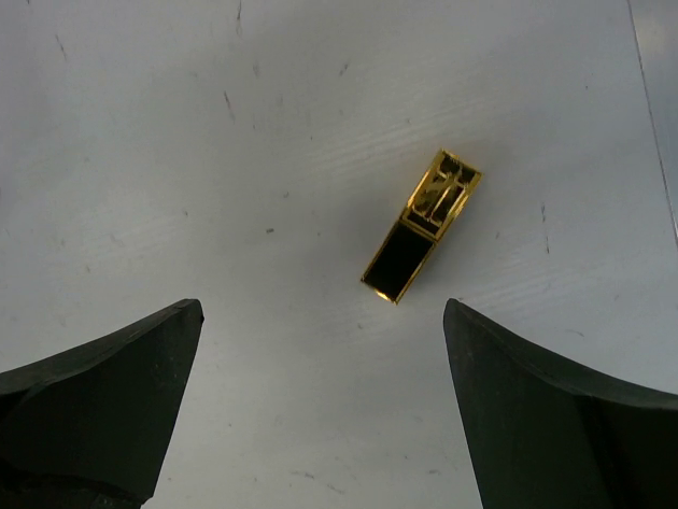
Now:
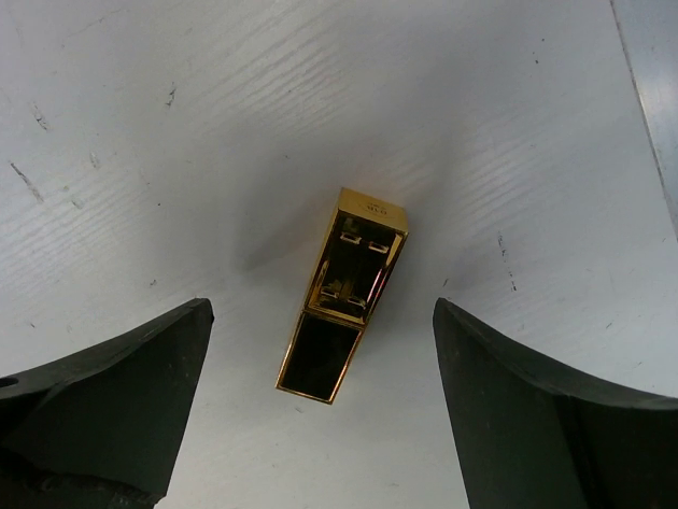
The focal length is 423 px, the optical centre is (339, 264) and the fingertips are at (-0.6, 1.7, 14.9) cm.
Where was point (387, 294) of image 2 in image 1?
[455, 232]
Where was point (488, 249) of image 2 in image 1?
[532, 215]
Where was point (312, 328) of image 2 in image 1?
[400, 236]
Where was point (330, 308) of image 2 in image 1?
[416, 222]
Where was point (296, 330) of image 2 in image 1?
[388, 236]
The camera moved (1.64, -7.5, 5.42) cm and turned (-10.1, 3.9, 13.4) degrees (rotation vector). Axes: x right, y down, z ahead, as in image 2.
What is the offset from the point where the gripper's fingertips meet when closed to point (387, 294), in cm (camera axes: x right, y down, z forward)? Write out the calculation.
Same point in image 1: (455, 232)
Lens distortion: small
Corrected for the turn = (455, 232) rotated by (10.1, -3.9, -13.4) degrees = (409, 133)
Disparity in y = 133 − 294 = -161 px
Pixels from centre = 133 − 264 = -131 px
Depth = (focal length × move down − pixels from centre × move ahead) ÷ disparity = (423 × (-7.5) − (-131) × 5.42) ÷ (-161) = (-3172.5 − (-710.02)) ÷ (-161) = -2462.48 ÷ (-161) = 15.3 cm
Right of the camera = (x − centre x) × depth ÷ focal length = (387 − 339) × 15.3 ÷ 423 = 1.7 cm
Down from the camera = (y − centre y) × depth ÷ focal length = (294 − 264) × 15.3 ÷ 423 = 1.1 cm
From the fingertips = (right, down, depth) − fingertips = (1.7, 1.1, 15.3) − (-0.6, 1.7, 14.9) = (2.3, -0.6, 0.4) cm
If I closed now, would that point be between the fingertips? maybe
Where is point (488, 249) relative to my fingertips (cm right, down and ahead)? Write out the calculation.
Same point in image 1: (532, 215)
Lens distortion: small
Corrected for the turn = (532, 215) rotated by (10.1, -3.9, -13.4) degrees = (481, 98)
Disparity in y = 98 − 249 = -151 px
Pixels from centre = 98 − 264 = -166 px
Depth = (focal length × move down − pixels from centre × move ahead) ÷ disparity = (423 × (-7.5) − (-166) × 5.42) ÷ (-151) = (-3172.5 − (-899.72)) ÷ (-151) = -2272.78 ÷ (-151) = 15.1 cm
Right of the camera = (x − centre x) × depth ÷ focal length = (488 − 339) × 15.1 ÷ 423 = 5.3 cm
Down from the camera = (y − centre y) × depth ÷ focal length = (249 − 264) × 15.1 ÷ 423 = -0.5 cm
From the fingertips = (right, down, depth) − fingertips = (5.3, -0.5, 15.1) − (-0.6, 1.7, 14.9) = (5.9, -2.2, 0.2) cm
If I closed now, would that point be between the fingertips? no
